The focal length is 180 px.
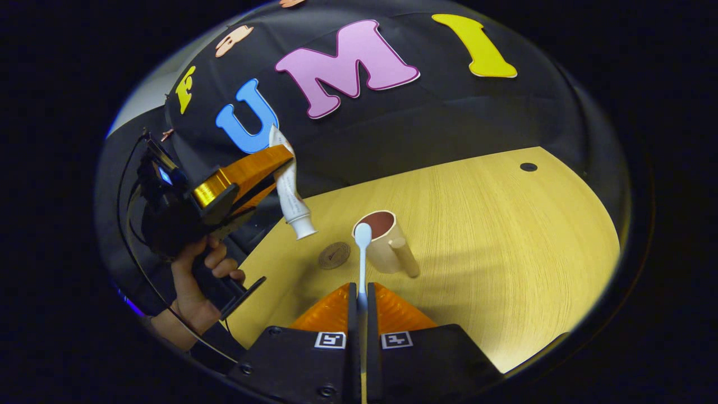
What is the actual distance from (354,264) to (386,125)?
0.43m

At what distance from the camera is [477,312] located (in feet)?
0.51

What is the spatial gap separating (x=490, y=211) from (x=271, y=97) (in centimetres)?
71.5

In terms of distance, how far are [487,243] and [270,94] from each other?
2.416ft

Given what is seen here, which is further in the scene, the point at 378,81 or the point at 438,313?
the point at 378,81

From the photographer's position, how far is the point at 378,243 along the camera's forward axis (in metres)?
0.25

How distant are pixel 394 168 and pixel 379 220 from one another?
35.2 cm

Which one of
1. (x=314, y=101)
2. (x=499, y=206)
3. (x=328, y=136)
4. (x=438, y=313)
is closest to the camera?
(x=438, y=313)

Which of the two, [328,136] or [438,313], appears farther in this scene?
[328,136]

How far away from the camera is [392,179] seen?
622mm

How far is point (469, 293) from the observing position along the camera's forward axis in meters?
0.19

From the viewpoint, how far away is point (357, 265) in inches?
13.80

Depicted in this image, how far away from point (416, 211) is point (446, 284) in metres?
0.22

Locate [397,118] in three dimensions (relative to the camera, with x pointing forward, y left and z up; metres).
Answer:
(0.445, -0.105, 0.284)

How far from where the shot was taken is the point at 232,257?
86.6cm

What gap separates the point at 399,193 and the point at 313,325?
1.571ft

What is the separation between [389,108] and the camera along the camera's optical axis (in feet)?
1.40

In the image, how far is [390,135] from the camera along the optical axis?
19.64 inches

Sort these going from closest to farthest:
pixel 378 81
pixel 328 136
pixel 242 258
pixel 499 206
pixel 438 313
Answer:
1. pixel 438 313
2. pixel 499 206
3. pixel 378 81
4. pixel 328 136
5. pixel 242 258

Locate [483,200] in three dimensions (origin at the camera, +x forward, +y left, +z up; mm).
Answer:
(320, -264, 17)

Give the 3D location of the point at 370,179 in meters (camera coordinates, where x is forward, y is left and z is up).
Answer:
(0.670, -0.039, 0.119)

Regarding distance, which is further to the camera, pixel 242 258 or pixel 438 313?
pixel 242 258

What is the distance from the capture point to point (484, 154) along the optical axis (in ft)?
1.48
